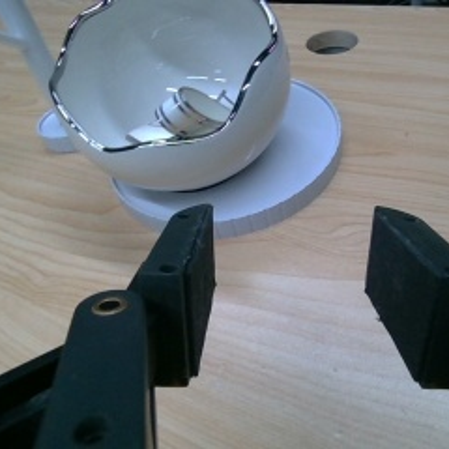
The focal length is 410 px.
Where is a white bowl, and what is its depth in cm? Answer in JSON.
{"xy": [202, 57], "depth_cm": 27.5}
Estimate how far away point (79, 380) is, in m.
0.054
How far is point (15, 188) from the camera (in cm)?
31.4
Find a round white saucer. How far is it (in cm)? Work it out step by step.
Position in the image: (285, 178)
Opposite edges: (152, 225), (339, 123)
Size in the image = sqrt((339 - 152)**2 + (225 - 123)**2) = 213 px
Actual size ~ 14.4 cm
Depth = focal length * actual size / size in the image = 410 * 14.4 / 213 = 27.7 cm
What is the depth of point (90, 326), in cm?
6.4
